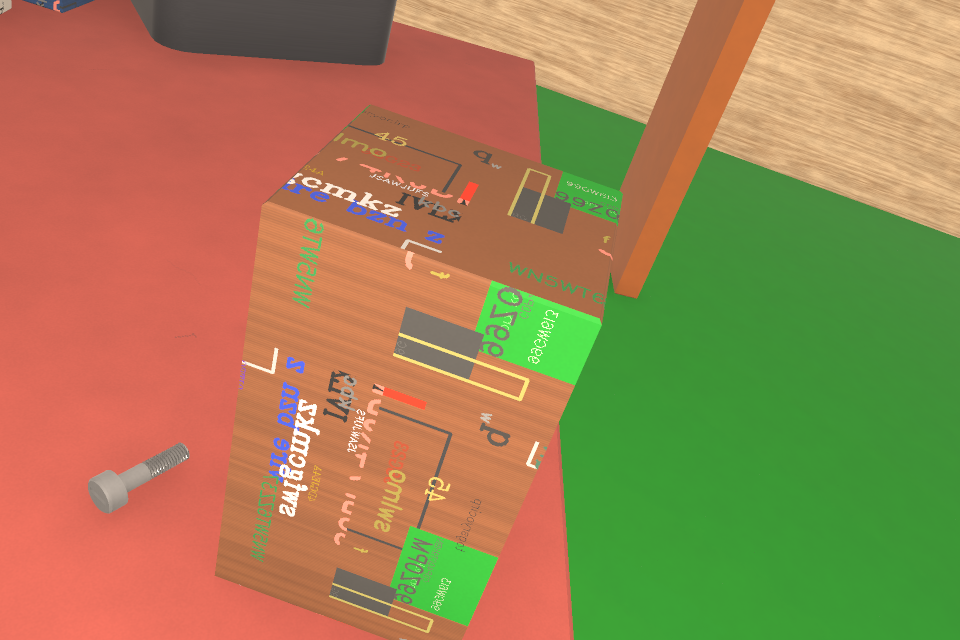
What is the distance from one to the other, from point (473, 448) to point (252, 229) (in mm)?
228

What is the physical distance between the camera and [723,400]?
1.859m

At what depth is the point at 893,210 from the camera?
10.520ft

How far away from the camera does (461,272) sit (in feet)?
0.516

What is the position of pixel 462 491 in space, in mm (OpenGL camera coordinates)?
(-4, -40, -188)

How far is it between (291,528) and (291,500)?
0.010m

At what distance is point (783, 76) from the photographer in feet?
10.034

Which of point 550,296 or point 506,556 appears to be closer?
point 550,296

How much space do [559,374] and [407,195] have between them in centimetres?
5.1

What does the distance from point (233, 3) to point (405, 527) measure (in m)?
0.420

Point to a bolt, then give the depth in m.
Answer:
(118, 487), 0.229 m

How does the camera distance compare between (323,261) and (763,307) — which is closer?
(323,261)

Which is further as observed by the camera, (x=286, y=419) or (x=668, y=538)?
(x=668, y=538)

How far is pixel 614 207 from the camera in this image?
0.200 m

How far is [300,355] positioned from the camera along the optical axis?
17.7 centimetres

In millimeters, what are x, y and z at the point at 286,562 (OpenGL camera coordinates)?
(-52, -65, -216)

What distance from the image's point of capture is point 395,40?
0.641 metres

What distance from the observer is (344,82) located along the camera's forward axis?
21.35 inches
